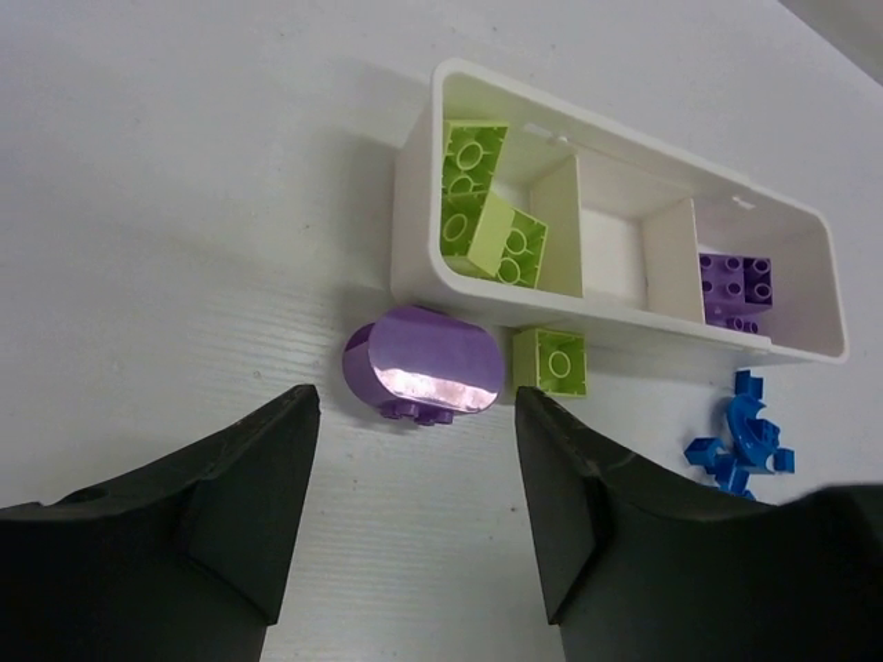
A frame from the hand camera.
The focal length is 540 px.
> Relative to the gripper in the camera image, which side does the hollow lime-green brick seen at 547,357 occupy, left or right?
right
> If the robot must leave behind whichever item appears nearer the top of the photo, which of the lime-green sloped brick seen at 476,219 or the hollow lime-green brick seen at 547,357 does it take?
the hollow lime-green brick
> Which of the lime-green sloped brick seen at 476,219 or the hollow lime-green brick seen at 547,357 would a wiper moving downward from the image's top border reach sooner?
the lime-green sloped brick
